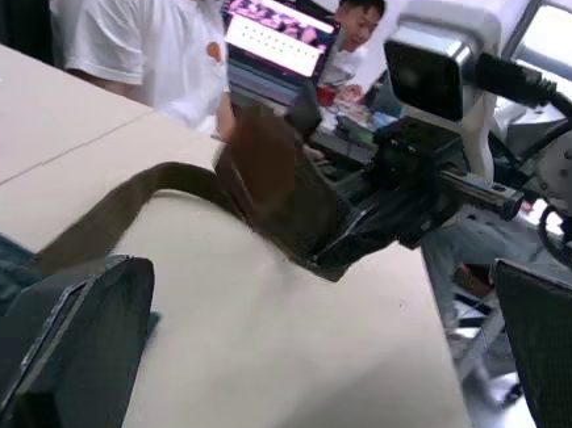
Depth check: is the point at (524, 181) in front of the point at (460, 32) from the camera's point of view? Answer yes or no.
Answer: No
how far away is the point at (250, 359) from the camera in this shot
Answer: Approx. 346 millimeters
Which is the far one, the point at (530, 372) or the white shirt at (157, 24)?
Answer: The white shirt at (157, 24)
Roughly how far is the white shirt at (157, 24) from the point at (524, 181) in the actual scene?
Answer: Approx. 891 millimeters
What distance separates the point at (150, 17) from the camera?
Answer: Approx. 1011 millimeters
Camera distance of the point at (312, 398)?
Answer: Approx. 333 millimeters
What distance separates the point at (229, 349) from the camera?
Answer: Approx. 345 millimeters
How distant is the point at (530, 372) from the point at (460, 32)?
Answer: Approx. 176 millimeters
